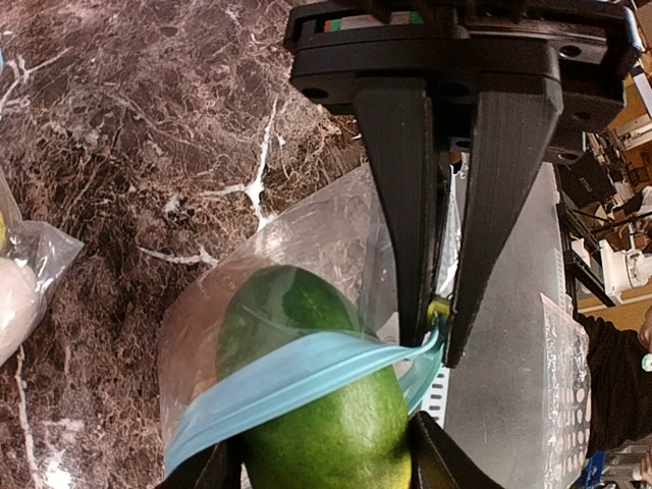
point x=248, y=131 observed depth = 10.9 inches.
point x=455, y=47 depth (from camera) = 2.7 inches.
spatial distance point x=149, y=293 to point x=90, y=403 = 3.2 inches.
point x=149, y=293 distance to camera = 8.1 inches.
